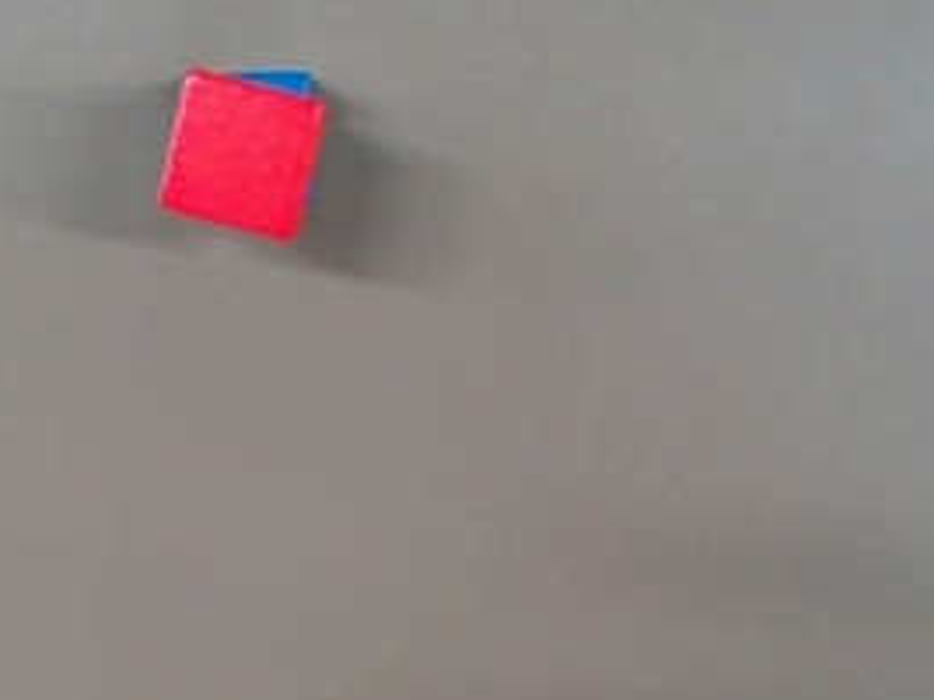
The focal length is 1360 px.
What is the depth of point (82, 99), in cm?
56.0
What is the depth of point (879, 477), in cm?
60.0
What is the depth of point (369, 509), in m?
0.608
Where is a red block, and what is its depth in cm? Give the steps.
Position in the image: (243, 141)
Endpoints: (224, 226), (259, 84)
Size in pixels = sqrt((259 - 224)^2 + (226 - 84)^2) = 146 px
Physical size ≈ 5.1 cm
Depth = focal length * physical size / size in pixels = 1360 * 5.1 / 146 = 47.5 cm
